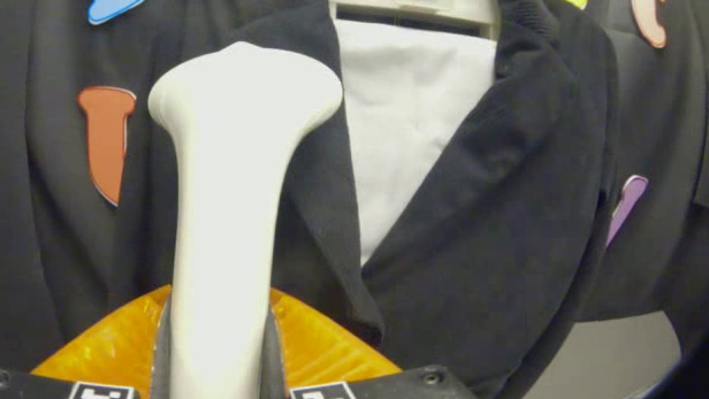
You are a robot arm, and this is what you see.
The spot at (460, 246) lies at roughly 253mm from the camera.
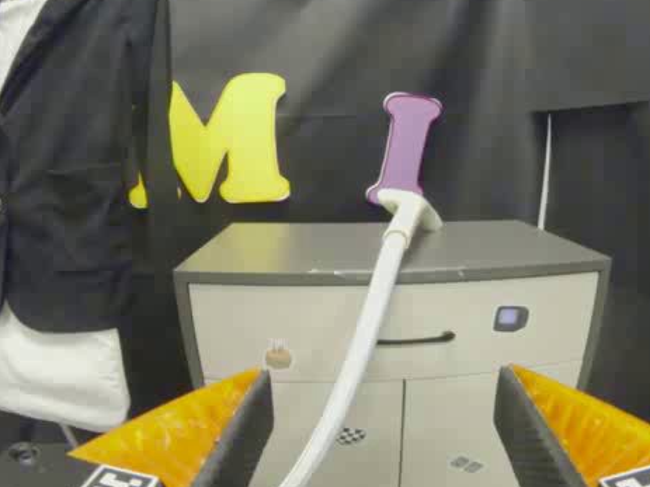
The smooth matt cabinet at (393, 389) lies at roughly 556mm from the camera.
